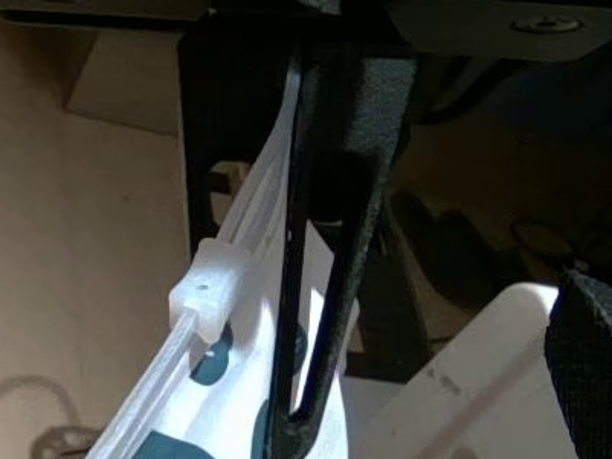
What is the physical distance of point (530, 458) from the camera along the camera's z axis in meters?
0.335

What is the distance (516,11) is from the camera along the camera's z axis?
19.6cm

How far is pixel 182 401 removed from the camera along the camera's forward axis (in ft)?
0.473

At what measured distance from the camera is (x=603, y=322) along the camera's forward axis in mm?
113

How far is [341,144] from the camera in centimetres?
19.3

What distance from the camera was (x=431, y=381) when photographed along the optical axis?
0.392m

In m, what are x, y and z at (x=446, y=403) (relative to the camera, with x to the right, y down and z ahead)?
(0.050, 0.065, 0.381)

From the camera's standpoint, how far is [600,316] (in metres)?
0.113

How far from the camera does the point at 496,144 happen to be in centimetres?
209.6

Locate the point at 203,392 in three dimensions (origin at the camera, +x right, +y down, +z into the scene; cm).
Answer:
(-1.5, 2.4, 14.8)

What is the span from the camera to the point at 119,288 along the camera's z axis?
155.6 centimetres
